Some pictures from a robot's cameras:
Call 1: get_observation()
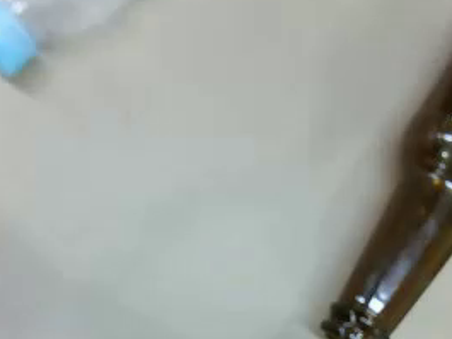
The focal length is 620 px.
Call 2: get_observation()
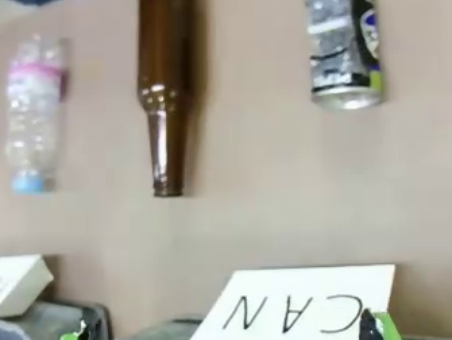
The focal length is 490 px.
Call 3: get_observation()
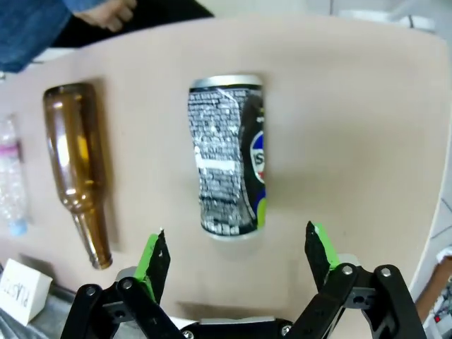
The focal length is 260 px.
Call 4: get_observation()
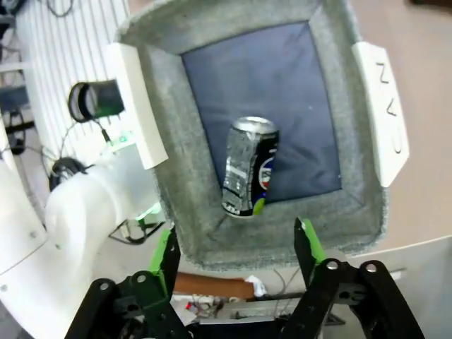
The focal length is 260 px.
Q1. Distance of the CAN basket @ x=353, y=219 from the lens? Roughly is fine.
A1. around 27 centimeters

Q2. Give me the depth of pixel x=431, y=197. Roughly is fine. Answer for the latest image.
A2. around 28 centimeters

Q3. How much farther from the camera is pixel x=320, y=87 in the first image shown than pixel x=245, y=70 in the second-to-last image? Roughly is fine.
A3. 8 centimeters

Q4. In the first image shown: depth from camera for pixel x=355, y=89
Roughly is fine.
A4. around 28 centimeters

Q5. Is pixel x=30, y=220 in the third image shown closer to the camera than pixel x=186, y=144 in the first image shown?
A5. nope

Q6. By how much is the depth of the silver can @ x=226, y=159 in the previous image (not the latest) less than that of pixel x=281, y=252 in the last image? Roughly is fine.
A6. 9 centimeters

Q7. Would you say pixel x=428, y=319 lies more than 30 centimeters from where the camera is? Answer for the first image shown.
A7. nope

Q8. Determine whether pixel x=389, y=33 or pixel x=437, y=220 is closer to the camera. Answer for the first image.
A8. pixel x=437, y=220

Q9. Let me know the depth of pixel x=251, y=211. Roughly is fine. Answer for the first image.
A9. around 26 centimeters

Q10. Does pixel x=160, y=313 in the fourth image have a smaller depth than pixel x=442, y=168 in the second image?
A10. yep

